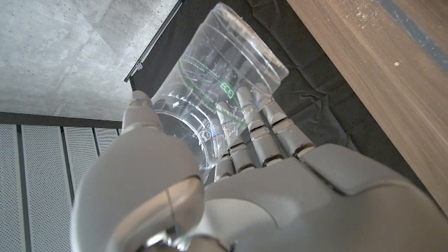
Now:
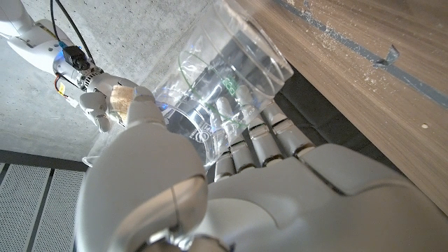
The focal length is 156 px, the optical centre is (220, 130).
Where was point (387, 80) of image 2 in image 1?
[378, 15]
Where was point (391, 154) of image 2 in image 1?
[361, 91]
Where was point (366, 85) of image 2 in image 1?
[356, 21]
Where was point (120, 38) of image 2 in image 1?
out of view
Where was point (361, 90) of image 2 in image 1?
[350, 27]
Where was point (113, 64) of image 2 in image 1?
out of view
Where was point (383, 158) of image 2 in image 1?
[354, 96]
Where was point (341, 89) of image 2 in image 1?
[330, 25]
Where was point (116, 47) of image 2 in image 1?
out of view
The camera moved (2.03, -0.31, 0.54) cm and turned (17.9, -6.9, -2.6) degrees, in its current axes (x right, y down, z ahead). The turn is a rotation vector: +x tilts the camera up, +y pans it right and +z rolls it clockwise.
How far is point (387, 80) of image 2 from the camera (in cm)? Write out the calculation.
In image 1: (378, 15)
Lens distortion: small, but non-square pixels can throw off triangulation
Depth ~ 23.2 cm
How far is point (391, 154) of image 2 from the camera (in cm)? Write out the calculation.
In image 1: (361, 91)
Lens distortion: small
Without the rotation = (361, 91) rotated by (-17.9, 6.9, 2.6) degrees = (396, 146)
Shift in y = 146 - 154 = -8 px, too small to triangulate
Depth ~ 35.3 cm
